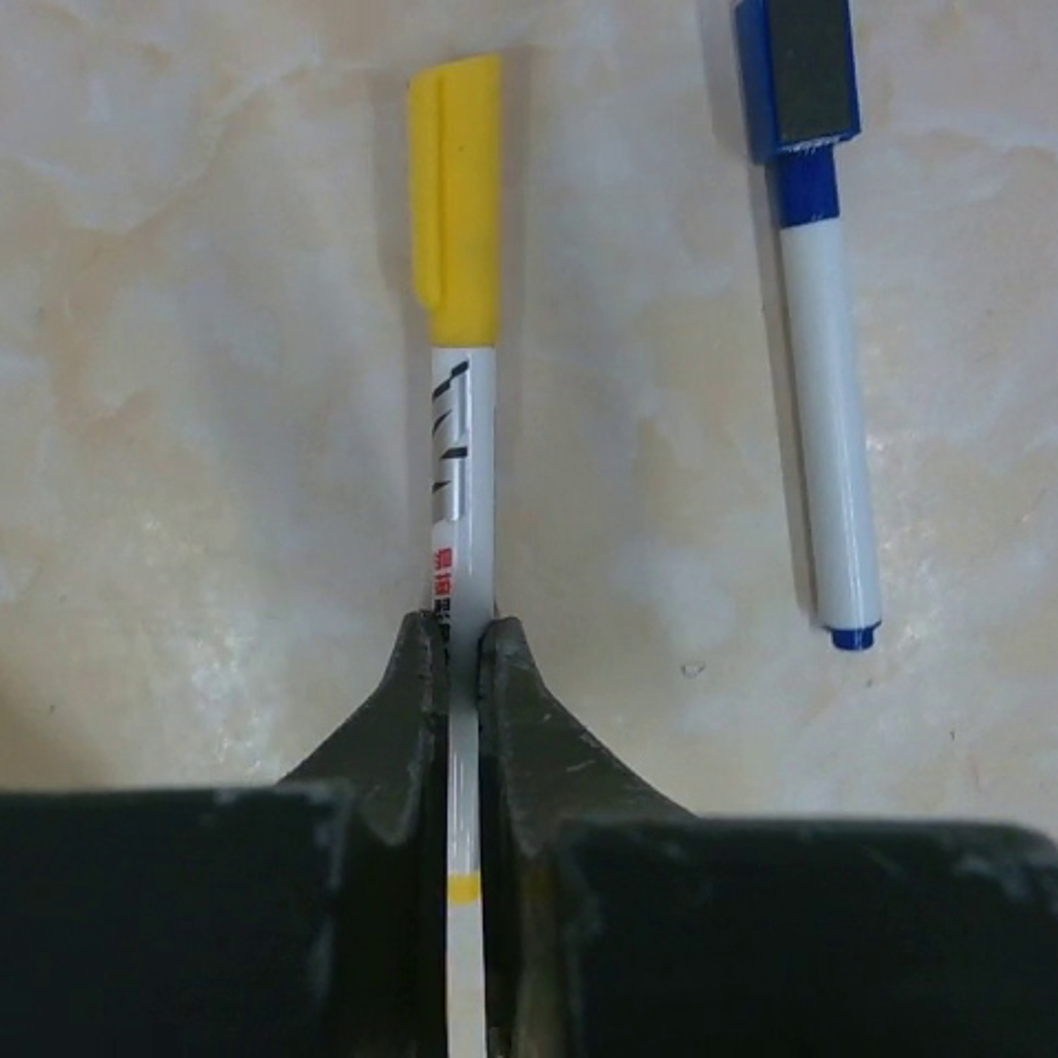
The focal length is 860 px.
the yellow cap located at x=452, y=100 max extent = 40mm
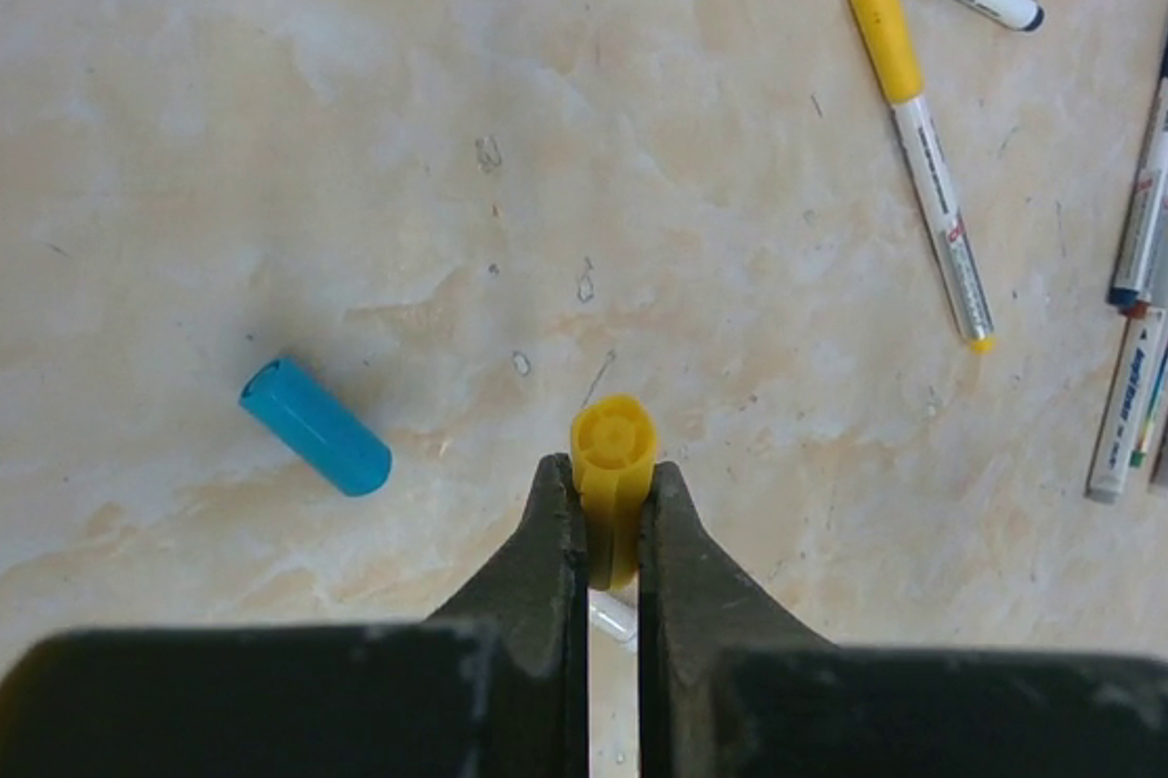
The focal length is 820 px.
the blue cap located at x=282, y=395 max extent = 32mm
